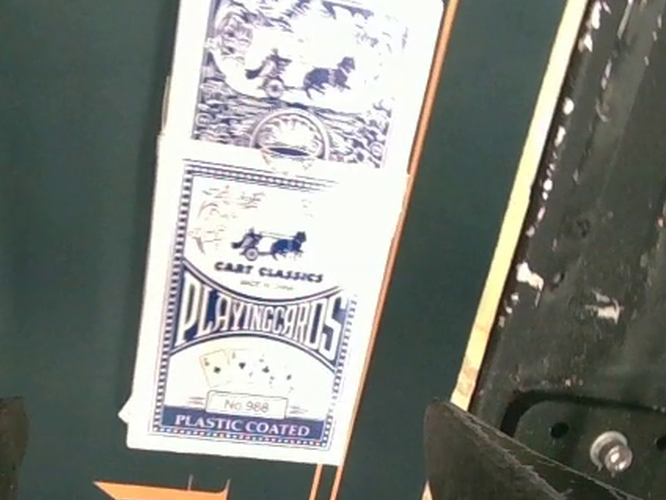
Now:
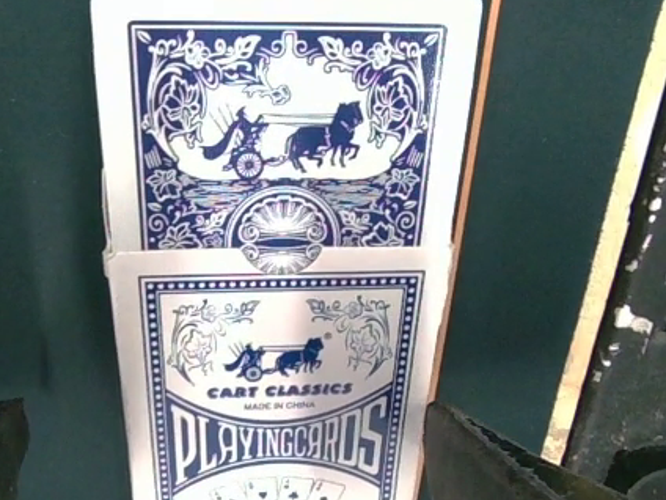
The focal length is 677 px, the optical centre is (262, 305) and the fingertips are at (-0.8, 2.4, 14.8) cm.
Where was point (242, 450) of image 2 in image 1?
[232, 321]
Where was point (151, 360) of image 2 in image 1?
[177, 230]
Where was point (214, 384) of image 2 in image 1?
[221, 258]
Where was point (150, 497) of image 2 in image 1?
[151, 355]
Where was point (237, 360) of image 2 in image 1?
[242, 241]
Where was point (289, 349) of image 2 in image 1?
[282, 238]
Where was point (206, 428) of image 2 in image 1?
[208, 296]
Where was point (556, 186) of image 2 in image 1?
[481, 149]
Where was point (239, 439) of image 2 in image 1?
[231, 310]
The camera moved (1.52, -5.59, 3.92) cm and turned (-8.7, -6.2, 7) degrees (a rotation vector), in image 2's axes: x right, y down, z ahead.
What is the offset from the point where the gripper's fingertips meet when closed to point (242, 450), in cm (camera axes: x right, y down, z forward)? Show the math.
Same point in image 1: (232, 321)
Lens distortion: small
With the camera's turn undone = (232, 321) rotated by (8.7, 6.2, -7) degrees = (301, 217)
Disparity in y = 217 - 450 = -233 px
Pixels from centre = 217 - 305 = -88 px
Depth = (focal length * move down - pixels from centre * move ahead) / disparity = (677 * (-5.59) - (-88) * 3.92) / (-233) = (-3784.43 - (-344.96)) / (-233) = -3439.47 / (-233) = 14.8 cm
Right of the camera = (x - centre x) * depth / focal length = (242 - 262) * 14.8 / 677 = -0.4 cm
Down from the camera = (y - centre y) * depth / focal length = (450 - 305) * 14.8 / 677 = 3.2 cm
Offset = (right, down, depth) - fingertips = (-0.4, 3.2, 14.8) - (-0.8, 2.4, 14.8) = (0.4, 0.8, 0.0) cm
Would closing now pinch that exact spot? yes
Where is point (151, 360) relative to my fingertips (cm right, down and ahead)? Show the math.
Same point in image 1: (177, 230)
Lens distortion: small
With the camera's turn undone = (177, 230) rotated by (8.7, 6.2, -7) degrees = (234, 131)
Disparity in y = 131 - 360 = -229 px
Pixels from centre = 131 - 305 = -174 px
Depth = (focal length * move down - pixels from centre * move ahead) / disparity = (677 * (-5.59) - (-174) * 3.92) / (-229) = (-3784.43 - (-682.08)) / (-229) = -3102.35 / (-229) = 13.5 cm
Right of the camera = (x - centre x) * depth / focal length = (151 - 262) * 13.5 / 677 = -2.2 cm
Down from the camera = (y - centre y) * depth / focal length = (360 - 305) * 13.5 / 677 = 1.1 cm
Offset = (right, down, depth) - fingertips = (-2.2, 1.1, 13.5) - (-0.8, 2.4, 14.8) = (-1.4, -1.3, -1.3) cm
Would closing now pinch that exact spot? no
